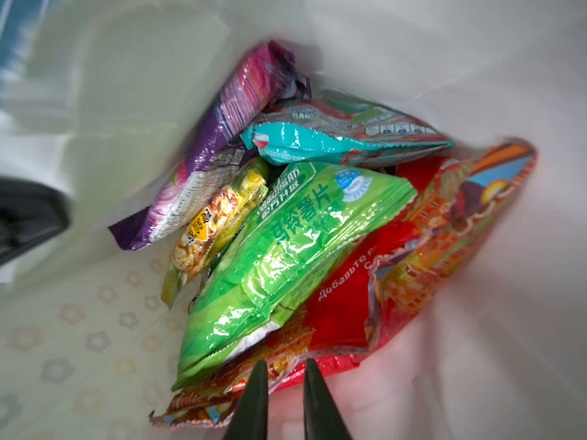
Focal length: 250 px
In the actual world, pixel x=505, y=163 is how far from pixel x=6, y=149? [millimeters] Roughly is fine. 151 mm
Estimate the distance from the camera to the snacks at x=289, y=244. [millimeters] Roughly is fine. 125 mm
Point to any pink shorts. I can't see the pink shorts here.
